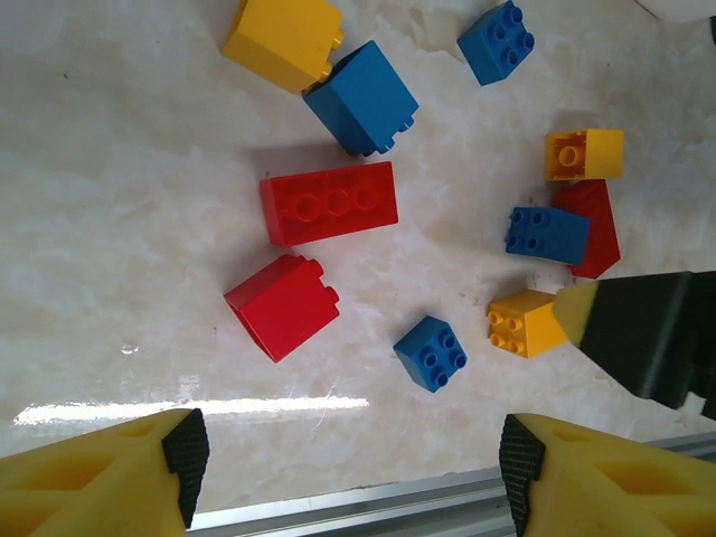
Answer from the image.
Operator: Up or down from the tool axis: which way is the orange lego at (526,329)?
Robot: down
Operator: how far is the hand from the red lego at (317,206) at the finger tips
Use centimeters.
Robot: about 13.2 centimeters
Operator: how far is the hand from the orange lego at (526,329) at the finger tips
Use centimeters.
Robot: about 21.0 centimeters
